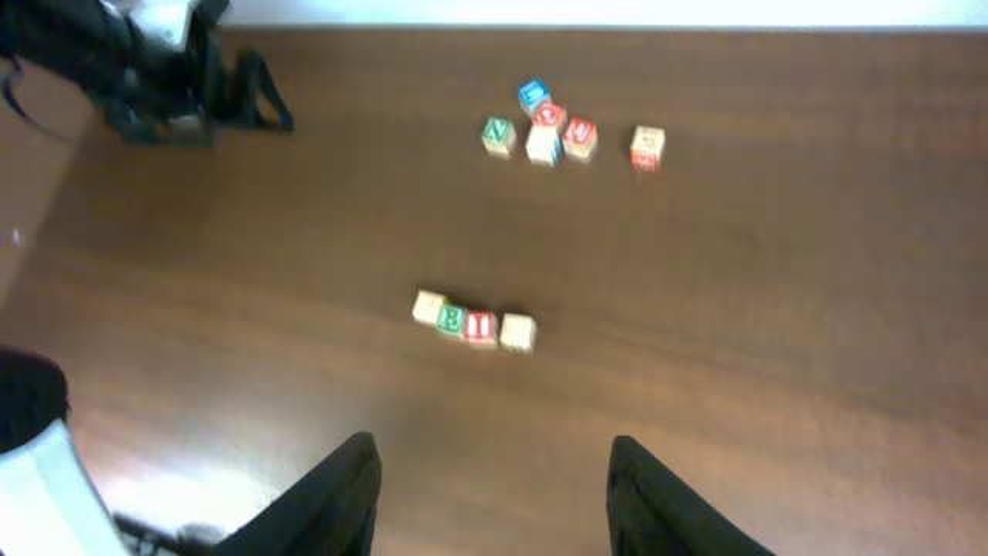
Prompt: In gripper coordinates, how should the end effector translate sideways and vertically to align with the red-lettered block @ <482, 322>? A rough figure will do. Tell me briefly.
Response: Move 1 cm left and 20 cm down.

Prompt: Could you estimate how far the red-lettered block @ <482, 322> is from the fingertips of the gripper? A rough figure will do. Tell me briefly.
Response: Approximately 44 cm.

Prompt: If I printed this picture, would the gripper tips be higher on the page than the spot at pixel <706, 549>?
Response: Yes.

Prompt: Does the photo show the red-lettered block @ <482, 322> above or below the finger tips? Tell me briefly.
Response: The red-lettered block @ <482, 322> appears above the finger tips in the photo.

